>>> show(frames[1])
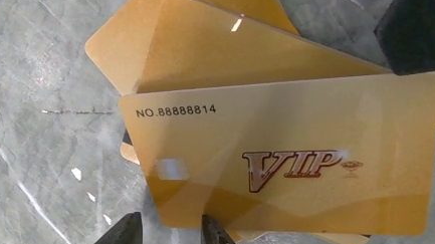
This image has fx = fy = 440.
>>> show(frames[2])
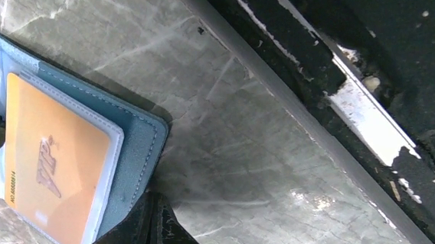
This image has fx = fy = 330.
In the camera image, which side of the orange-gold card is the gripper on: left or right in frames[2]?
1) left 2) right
2)
